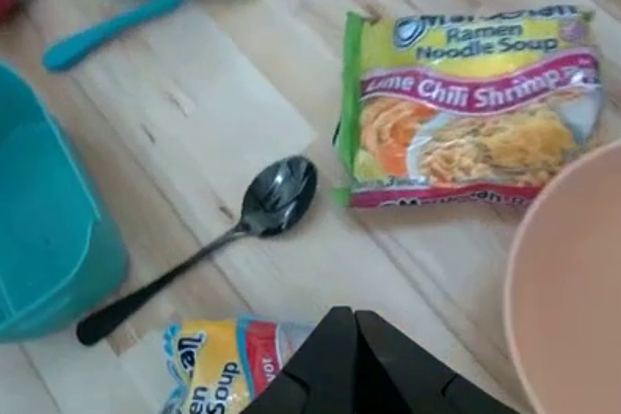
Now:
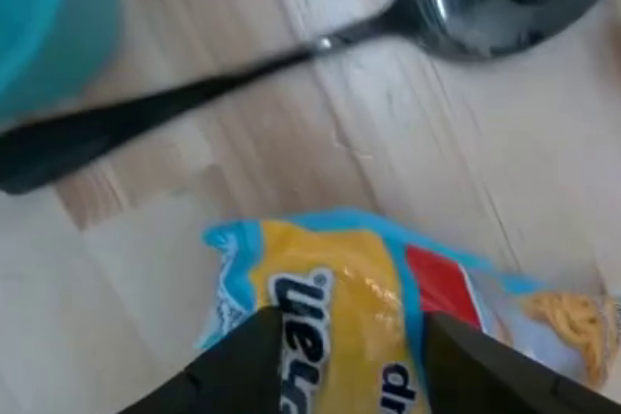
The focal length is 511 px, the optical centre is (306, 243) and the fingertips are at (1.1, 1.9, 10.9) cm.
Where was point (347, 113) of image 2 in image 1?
[230, 273]
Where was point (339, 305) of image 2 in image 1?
[208, 343]
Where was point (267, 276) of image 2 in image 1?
[177, 338]
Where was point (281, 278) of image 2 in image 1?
[182, 337]
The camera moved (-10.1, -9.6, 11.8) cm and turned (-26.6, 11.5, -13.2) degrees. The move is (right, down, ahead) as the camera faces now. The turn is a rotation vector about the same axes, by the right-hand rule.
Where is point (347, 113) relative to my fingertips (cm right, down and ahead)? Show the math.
Same point in image 1: (230, 273)
Lens distortion: small
Without the rotation = (230, 273) rotated by (26.6, -11.5, 13.2) degrees = (131, -16)
Parallax in x = 131 − 347 = -216 px
Pixels from centre = 131 − 306 = -175 px
Depth = (focal length × move right − pixels from centre × move ahead) / parallax = (511 × (-10.1) − (-175) × 11.8) / (-216) = (-5161.1 − (-2065)) / (-216) = -3096.1 / (-216) = 14.3 cm
Right of the camera = (x − centre x) × depth / focal length = (347 − 306) × 14.3 / 511 = 1.1 cm
Down from the camera = (y − centre y) × depth / focal length = (113 − 243) × 14.3 / 511 = -3.6 cm
From the fingertips = (right, down, depth) − fingertips = (1.1, -3.6, 14.3) − (1.1, 1.9, 10.9) = (0.0, -5.5, 3.4) cm
Between the fingers? no
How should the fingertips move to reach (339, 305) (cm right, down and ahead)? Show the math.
Same point in image 1: (208, 343)
Lens distortion: small
Without the rotation = (208, 343) rotated by (26.6, -11.5, 13.2) degrees = (97, 60)
Parallax in y = 60 − 305 = -245 px
Pixels from centre = 60 − 243 = -183 px
Depth = (focal length × move down − pixels from centre × move ahead) / parallax = (511 × (-9.6) − (-183) × 11.8) / (-245) = (-4905.6 − (-2159.4)) / (-245) = -2746.2 / (-245) = 11.2 cm
Right of the camera = (x − centre x) × depth / focal length = (339 − 306) × 11.2 / 511 = 0.7 cm
Down from the camera = (y − centre y) × depth / focal length = (305 − 243) × 11.2 / 511 = 1.4 cm
From the fingertips = (right, down, depth) − fingertips = (0.7, 1.4, 11.2) − (1.1, 1.9, 10.9) = (-0.4, -0.5, 0.3) cm
Between the fingers? yes
